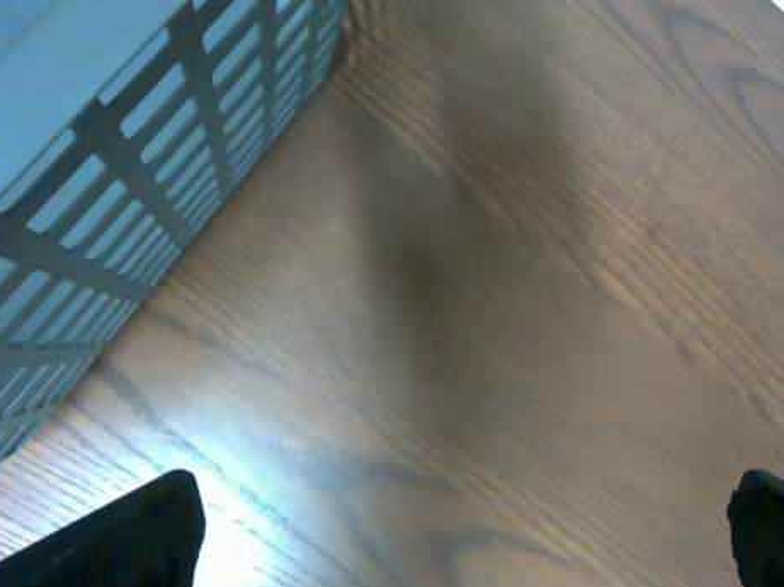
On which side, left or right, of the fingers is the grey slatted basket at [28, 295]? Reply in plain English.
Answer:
Left, judging by the image.
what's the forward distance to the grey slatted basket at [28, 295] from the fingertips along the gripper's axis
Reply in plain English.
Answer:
Approx. 96 millimetres.
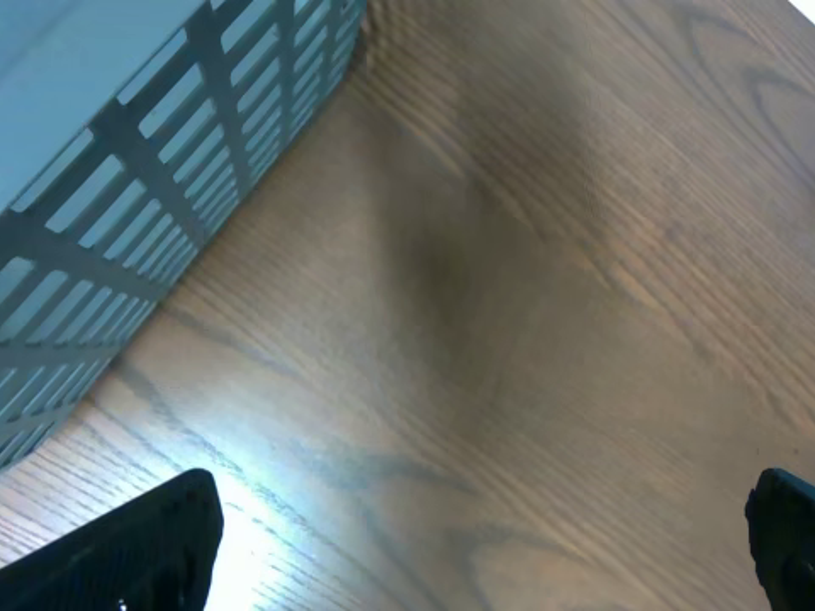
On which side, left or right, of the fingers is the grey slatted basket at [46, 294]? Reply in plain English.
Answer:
Left, judging by the image.
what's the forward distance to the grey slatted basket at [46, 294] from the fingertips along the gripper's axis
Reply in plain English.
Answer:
Approx. 93 millimetres.
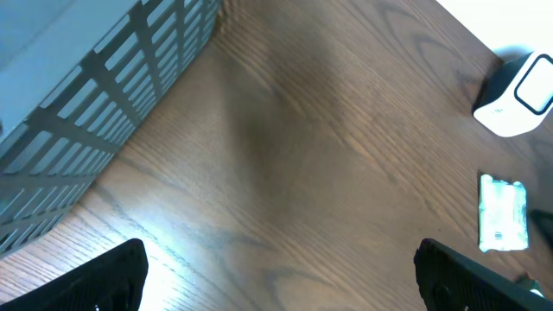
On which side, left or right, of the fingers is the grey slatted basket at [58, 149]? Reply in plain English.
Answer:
Left, judging by the image.
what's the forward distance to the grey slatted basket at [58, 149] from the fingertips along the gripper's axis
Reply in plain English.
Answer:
Approx. 93 millimetres.
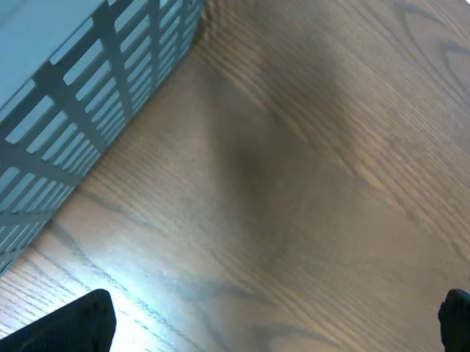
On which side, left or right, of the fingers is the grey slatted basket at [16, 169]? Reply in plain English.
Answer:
Left, judging by the image.
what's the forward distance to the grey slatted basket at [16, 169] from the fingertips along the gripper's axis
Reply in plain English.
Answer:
Approx. 99 millimetres.
